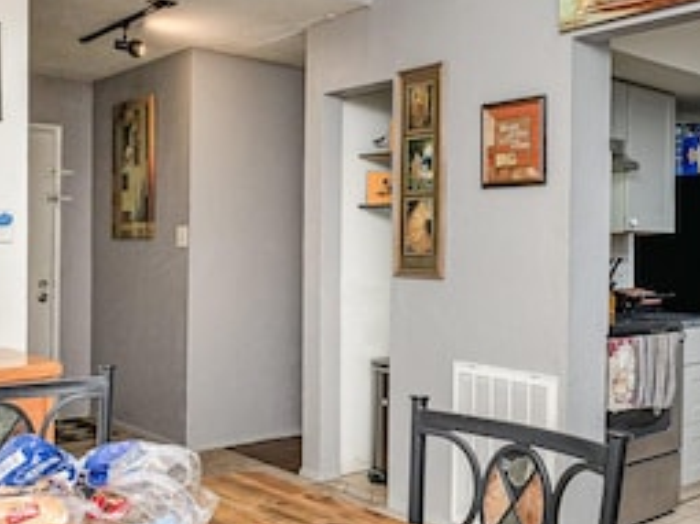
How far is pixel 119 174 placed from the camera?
233 inches

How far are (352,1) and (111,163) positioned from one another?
253 centimetres

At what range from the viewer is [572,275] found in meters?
3.15

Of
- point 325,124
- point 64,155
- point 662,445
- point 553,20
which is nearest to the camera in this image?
point 553,20

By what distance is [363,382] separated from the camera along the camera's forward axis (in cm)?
474

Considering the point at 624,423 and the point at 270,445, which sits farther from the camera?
the point at 270,445

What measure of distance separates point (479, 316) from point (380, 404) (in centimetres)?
121

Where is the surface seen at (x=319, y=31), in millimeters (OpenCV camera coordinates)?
(-138, -1222, 4568)

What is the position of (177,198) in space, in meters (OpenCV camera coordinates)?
(-0.99, -0.37, 5.24)

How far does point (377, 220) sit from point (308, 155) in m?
0.52

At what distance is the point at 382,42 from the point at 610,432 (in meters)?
2.12

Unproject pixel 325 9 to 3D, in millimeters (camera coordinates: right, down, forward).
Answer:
(-104, -1269, 4329)

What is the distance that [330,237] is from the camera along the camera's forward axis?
4623 millimetres

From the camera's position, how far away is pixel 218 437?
5278 mm

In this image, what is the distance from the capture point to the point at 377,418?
4.60m

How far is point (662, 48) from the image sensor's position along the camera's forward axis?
3885 millimetres

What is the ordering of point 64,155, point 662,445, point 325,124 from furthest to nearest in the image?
point 64,155 → point 325,124 → point 662,445

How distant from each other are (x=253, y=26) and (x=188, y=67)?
681mm

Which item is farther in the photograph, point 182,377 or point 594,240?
point 182,377

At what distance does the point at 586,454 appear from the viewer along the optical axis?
142cm

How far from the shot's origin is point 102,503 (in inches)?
49.2

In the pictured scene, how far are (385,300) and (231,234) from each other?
42.4 inches

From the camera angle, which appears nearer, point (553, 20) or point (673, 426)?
point (553, 20)
